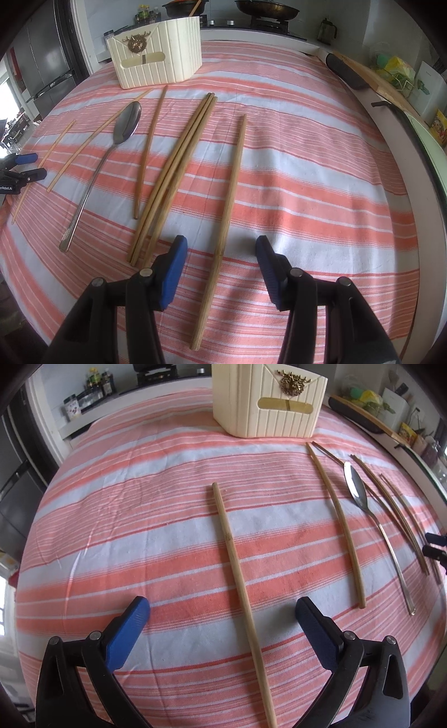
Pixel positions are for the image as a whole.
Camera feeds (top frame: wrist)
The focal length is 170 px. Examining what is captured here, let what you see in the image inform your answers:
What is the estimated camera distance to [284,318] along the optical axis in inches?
3.60

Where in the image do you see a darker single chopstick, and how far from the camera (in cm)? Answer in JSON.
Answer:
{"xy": [223, 224], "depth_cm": 12.9}

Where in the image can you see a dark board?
[346,73]

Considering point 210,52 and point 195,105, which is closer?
point 195,105

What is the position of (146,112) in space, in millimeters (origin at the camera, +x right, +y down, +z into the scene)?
(-106, -116, 209)

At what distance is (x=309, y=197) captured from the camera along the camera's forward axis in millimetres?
139

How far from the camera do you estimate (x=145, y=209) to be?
135mm

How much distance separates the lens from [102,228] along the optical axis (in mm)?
127

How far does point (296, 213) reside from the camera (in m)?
0.132

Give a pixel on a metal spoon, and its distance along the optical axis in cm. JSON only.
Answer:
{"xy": [122, 131], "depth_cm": 17.7}

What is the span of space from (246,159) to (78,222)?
183 mm

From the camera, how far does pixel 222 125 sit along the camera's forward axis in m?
0.187

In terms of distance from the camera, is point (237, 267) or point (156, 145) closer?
point (237, 267)

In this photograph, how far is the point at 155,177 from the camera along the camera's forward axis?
0.153 meters

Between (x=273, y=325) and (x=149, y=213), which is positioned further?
(x=149, y=213)

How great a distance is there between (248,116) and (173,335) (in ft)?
0.764

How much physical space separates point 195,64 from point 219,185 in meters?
0.273

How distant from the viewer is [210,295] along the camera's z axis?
102 millimetres

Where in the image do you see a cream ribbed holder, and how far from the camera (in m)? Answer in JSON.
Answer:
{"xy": [158, 56], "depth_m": 0.205}

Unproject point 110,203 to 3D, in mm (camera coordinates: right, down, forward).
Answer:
(-105, 9, 139)

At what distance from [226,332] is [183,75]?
34.6 cm
